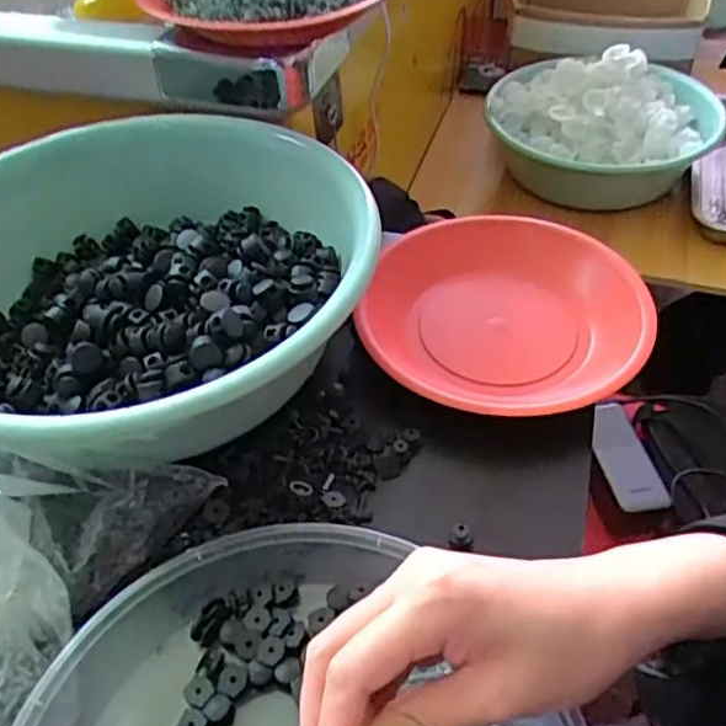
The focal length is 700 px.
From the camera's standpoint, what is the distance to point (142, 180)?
0.532 metres

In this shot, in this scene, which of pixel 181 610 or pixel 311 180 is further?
pixel 311 180

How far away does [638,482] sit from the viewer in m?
0.680

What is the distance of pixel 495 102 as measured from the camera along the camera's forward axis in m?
0.997

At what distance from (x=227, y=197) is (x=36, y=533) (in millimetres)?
292

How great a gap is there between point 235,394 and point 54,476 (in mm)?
118

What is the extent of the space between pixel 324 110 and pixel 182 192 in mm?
176

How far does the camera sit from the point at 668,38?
1089 millimetres

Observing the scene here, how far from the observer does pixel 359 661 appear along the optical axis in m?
0.235

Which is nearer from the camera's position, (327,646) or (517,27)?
(327,646)

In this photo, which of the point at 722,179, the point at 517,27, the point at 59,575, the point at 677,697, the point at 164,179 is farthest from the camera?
the point at 517,27

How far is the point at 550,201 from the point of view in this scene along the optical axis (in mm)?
984

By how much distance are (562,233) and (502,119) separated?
1.758 ft

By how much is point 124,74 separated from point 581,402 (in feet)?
1.406

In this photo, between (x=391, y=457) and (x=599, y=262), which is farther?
(x=599, y=262)

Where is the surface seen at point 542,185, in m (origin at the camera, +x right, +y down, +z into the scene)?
(0.245, -0.243, 0.953)

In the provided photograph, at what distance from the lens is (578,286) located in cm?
49.5

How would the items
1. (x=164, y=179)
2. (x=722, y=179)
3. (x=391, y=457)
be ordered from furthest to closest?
(x=722, y=179)
(x=164, y=179)
(x=391, y=457)

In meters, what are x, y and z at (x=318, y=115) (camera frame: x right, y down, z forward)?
(-0.041, -0.224, 0.629)

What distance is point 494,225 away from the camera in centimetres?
53.4

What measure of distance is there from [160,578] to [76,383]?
12.3 centimetres

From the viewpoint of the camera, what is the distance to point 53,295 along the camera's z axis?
50.9 cm

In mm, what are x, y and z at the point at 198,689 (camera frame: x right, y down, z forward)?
(-76, 150, 321)
